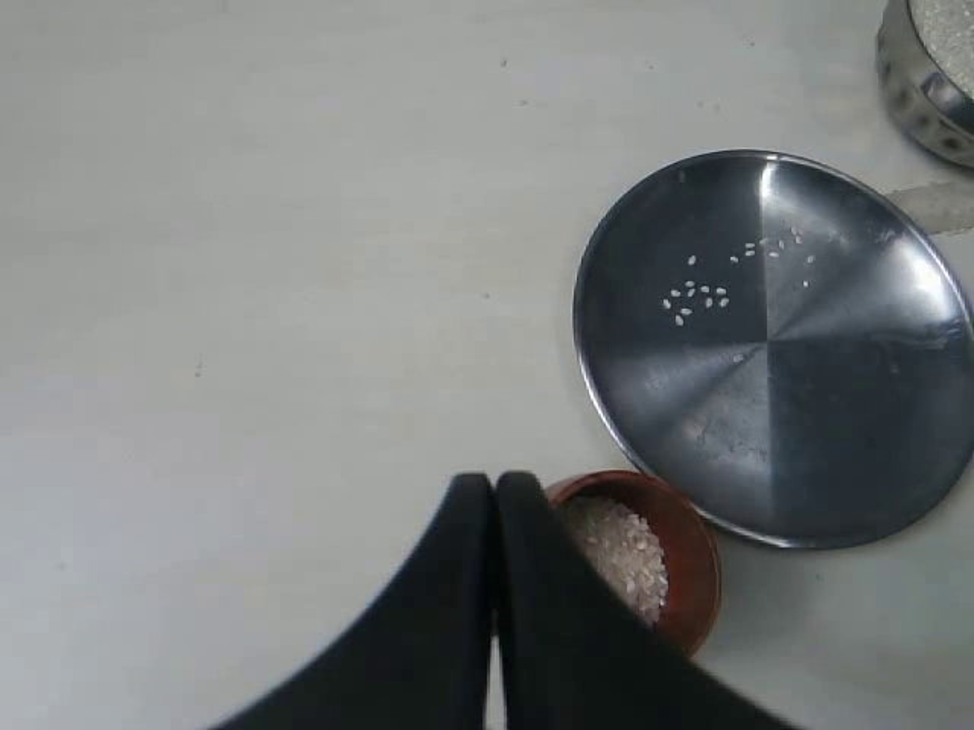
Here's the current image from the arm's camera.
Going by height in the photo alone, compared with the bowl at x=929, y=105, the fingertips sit lower.
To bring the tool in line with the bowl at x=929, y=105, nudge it right.
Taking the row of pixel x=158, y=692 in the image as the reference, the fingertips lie above it.
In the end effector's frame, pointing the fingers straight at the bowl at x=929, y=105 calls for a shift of 0.224 metres to the right and 0.044 metres up.
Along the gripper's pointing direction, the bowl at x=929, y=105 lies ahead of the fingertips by 0.300 metres.
